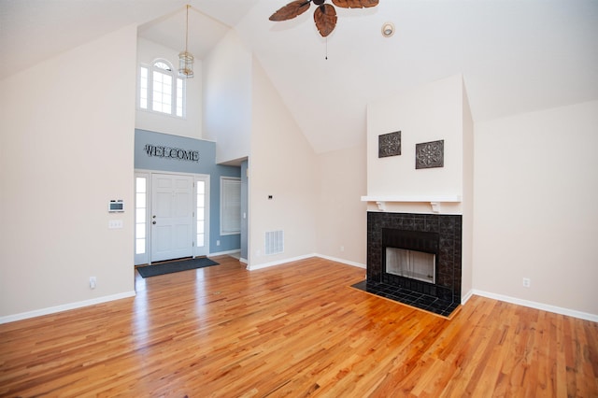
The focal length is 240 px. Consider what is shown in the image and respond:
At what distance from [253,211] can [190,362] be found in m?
3.18

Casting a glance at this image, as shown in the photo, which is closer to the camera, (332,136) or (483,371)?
(483,371)

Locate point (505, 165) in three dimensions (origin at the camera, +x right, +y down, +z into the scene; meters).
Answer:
(3.00, -0.48, 3.55)

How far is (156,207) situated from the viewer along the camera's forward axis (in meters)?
5.71

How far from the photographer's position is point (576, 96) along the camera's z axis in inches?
120

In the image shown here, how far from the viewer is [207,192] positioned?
6.43 m

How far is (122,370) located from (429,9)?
5054 mm

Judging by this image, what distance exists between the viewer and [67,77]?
325cm

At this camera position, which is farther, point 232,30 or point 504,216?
point 232,30

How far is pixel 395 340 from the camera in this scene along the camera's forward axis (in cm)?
258

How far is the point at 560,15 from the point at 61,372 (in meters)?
5.92

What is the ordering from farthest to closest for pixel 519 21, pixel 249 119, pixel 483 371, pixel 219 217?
1. pixel 219 217
2. pixel 249 119
3. pixel 519 21
4. pixel 483 371

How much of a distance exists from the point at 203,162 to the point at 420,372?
604cm

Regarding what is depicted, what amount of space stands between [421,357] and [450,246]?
5.88ft

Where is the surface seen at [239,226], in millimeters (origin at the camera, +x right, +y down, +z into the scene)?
(-1688, 784, 6965)

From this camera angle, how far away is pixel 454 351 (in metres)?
2.39

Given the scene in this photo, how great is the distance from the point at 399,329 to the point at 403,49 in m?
3.76

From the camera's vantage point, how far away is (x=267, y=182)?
539 centimetres

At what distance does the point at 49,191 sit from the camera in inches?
124

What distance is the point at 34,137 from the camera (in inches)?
120

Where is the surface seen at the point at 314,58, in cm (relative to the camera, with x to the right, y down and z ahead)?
(28, -253, 441)

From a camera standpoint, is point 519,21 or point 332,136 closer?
point 519,21

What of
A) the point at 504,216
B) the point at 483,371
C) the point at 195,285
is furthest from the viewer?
the point at 195,285
